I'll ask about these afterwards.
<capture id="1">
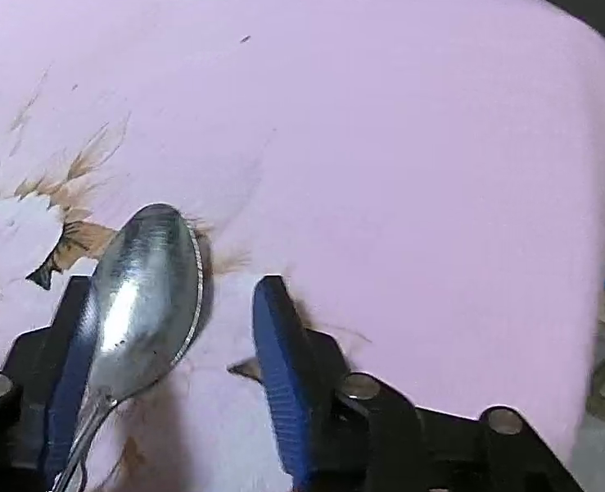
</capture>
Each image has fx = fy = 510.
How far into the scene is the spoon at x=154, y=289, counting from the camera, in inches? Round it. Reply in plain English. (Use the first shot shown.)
Maybe 5 inches.

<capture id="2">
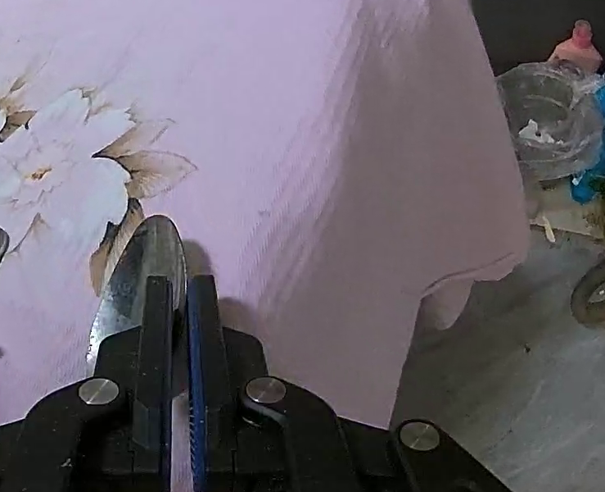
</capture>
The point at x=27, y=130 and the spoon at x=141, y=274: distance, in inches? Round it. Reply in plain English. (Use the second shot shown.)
Around 5 inches.

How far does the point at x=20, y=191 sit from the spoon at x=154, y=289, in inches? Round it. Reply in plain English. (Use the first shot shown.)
The distance is about 4 inches.

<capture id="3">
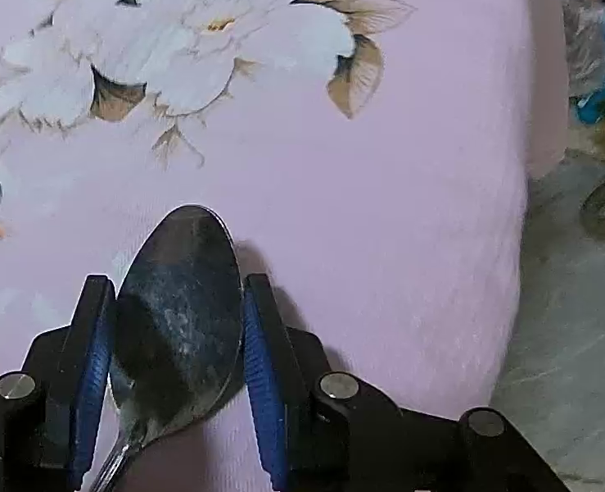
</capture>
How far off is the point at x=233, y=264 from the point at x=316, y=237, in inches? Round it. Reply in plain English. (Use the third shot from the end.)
That's roughly 1 inch.

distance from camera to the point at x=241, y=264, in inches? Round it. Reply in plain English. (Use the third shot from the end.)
6 inches, roughly.

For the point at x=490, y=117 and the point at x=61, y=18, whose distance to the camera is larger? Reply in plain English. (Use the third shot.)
It's the point at x=61, y=18.

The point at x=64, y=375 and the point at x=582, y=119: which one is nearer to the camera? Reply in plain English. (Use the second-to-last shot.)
The point at x=64, y=375 sits closer.

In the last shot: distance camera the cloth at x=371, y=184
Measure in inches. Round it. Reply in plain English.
The cloth at x=371, y=184 sits about 5 inches away.

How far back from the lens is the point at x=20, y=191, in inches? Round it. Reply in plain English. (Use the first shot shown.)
That's 7 inches.

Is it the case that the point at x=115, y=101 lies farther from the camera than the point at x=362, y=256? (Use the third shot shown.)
Yes

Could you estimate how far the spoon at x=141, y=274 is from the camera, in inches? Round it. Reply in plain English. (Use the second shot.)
Approximately 5 inches.

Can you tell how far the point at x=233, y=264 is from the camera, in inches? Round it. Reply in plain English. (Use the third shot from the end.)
The point at x=233, y=264 sits about 6 inches away.

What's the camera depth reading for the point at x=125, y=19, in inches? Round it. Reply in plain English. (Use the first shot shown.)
Roughly 9 inches from the viewpoint.

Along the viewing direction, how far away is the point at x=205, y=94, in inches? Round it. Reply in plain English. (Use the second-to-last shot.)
Around 7 inches.

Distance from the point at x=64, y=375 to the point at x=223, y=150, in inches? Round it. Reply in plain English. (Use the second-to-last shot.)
Just about 3 inches.

